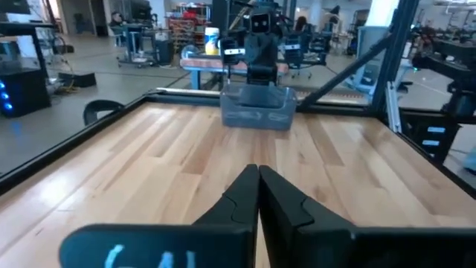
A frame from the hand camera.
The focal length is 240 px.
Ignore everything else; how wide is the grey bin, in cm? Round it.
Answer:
19 cm
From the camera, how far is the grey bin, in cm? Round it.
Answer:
61 cm
